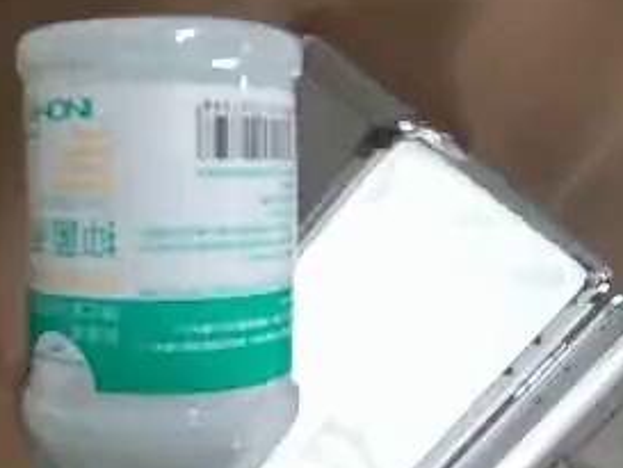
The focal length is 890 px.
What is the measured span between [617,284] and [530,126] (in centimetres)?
12.7

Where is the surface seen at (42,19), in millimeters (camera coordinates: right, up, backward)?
(-117, 93, -376)

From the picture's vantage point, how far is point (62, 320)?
5.08 inches

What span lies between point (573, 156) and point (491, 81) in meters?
0.087

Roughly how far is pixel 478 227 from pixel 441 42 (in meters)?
0.130

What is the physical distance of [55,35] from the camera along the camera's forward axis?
12.7 cm

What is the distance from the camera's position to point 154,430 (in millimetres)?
126

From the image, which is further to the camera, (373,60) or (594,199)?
(594,199)

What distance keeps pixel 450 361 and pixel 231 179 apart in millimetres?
317

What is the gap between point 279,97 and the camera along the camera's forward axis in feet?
0.445

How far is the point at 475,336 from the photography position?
1.392ft

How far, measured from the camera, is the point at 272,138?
0.443ft

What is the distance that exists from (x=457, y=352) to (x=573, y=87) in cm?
18.3

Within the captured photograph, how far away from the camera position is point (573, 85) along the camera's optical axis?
0.518 metres

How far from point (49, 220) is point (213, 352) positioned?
0.032 m

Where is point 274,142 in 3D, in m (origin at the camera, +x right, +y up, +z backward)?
(-0.006, 0.014, -0.136)

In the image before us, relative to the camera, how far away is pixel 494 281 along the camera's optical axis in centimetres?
40.5

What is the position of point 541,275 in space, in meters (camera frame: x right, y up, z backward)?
(0.104, -0.019, -0.416)

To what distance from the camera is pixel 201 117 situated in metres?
0.126
